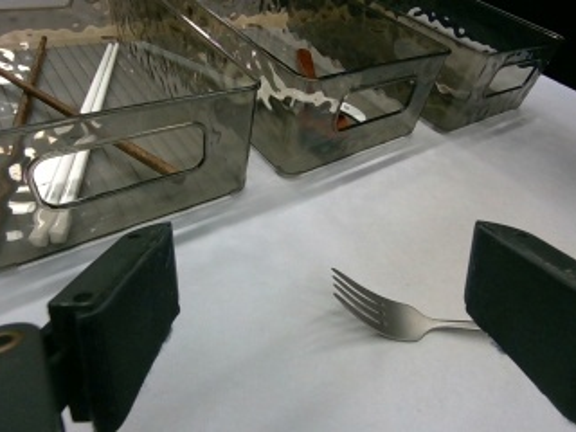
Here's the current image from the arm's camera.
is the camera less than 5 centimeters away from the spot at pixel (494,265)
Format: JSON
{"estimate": false}

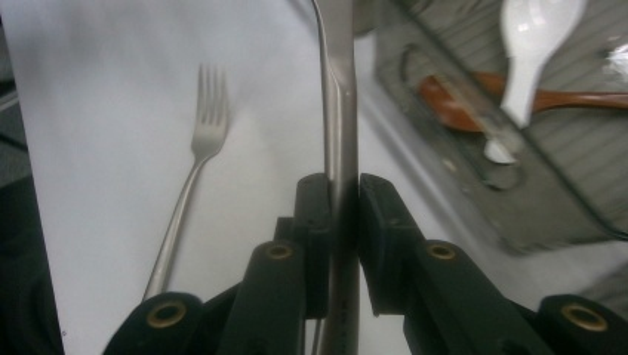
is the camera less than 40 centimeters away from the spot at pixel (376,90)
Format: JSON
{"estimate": true}

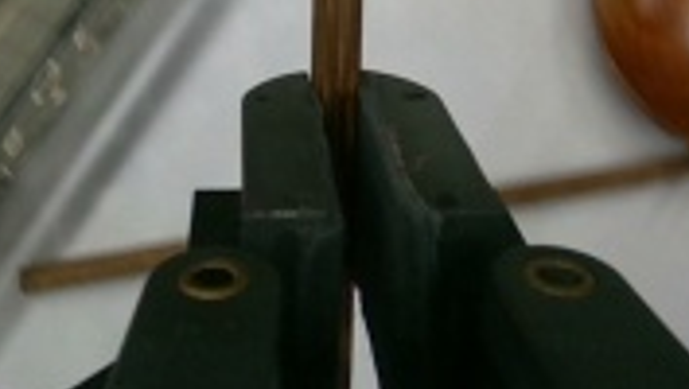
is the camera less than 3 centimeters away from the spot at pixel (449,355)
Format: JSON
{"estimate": false}

